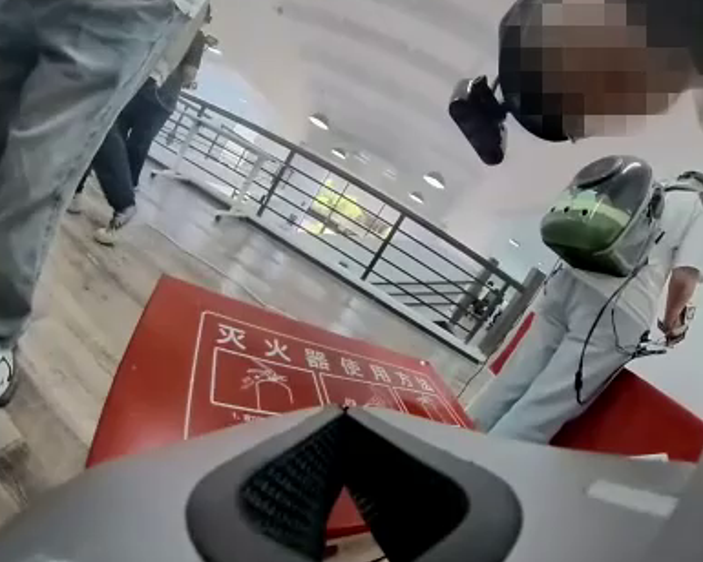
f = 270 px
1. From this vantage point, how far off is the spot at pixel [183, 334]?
16.6 cm.
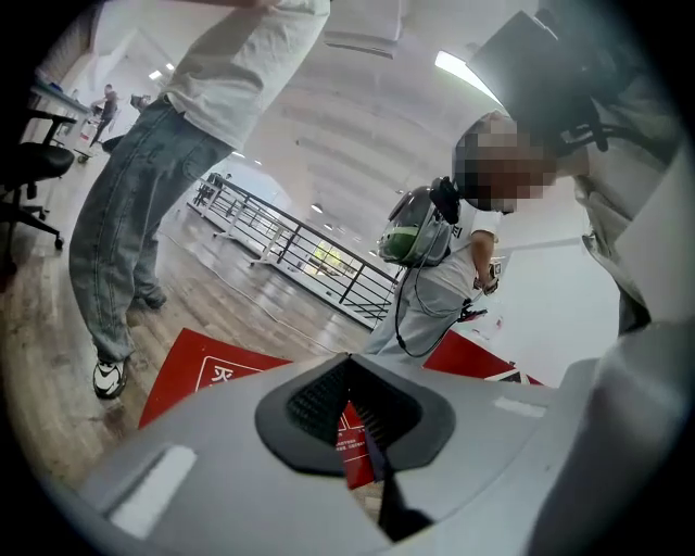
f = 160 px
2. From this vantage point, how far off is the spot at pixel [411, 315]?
69.9 cm.
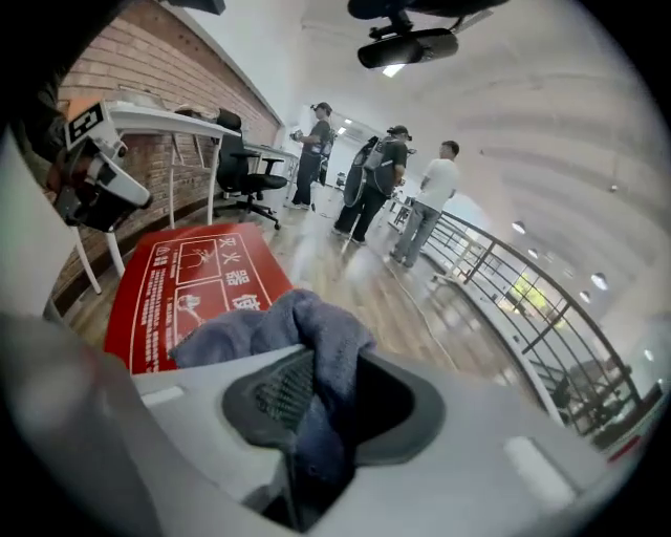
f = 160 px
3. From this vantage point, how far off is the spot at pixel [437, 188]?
161.0 cm.
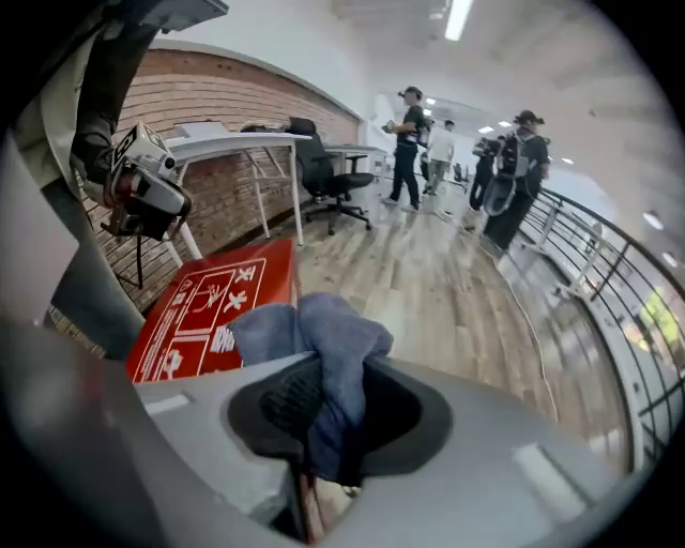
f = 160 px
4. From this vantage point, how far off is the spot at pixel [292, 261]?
18.5 cm.
